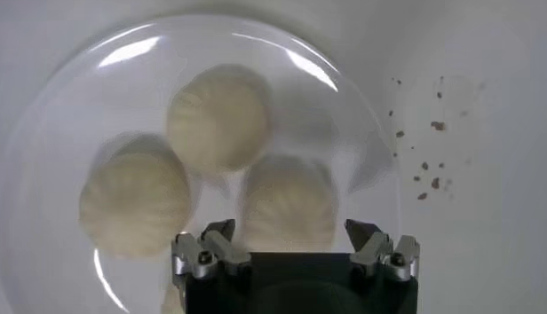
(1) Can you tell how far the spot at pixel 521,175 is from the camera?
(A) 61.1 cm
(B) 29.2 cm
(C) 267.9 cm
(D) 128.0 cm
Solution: B
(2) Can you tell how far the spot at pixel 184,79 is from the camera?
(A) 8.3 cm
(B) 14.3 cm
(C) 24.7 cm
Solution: C
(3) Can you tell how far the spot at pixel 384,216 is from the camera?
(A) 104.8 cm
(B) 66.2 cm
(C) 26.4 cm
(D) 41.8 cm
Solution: C
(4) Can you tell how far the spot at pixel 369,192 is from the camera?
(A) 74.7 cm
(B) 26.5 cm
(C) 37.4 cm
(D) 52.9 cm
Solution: B
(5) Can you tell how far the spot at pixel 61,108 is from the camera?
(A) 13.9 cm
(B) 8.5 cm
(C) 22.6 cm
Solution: C
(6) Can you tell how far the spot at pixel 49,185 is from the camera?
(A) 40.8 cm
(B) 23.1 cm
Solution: B
